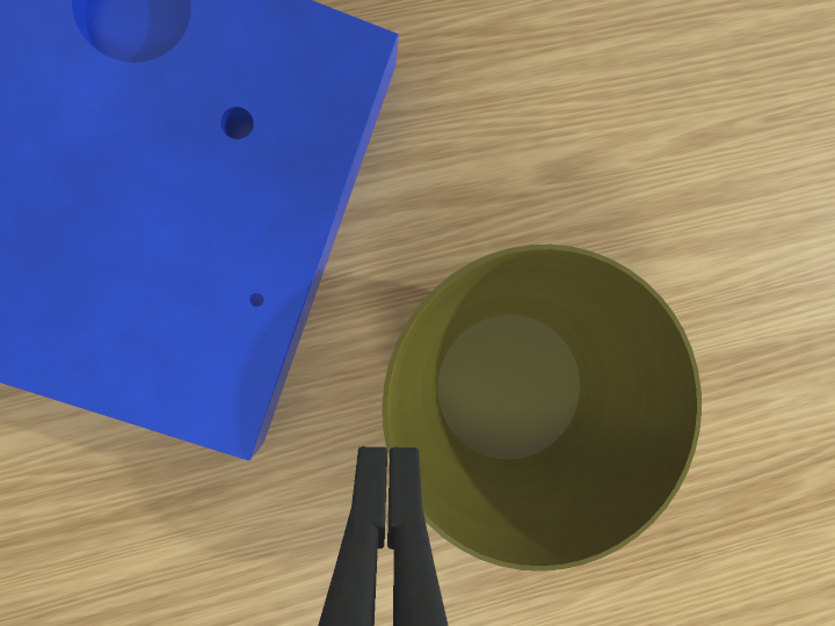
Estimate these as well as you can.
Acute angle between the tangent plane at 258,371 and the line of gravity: 90°
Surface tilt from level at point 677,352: 83°
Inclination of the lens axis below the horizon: 85°
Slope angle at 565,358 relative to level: 0°
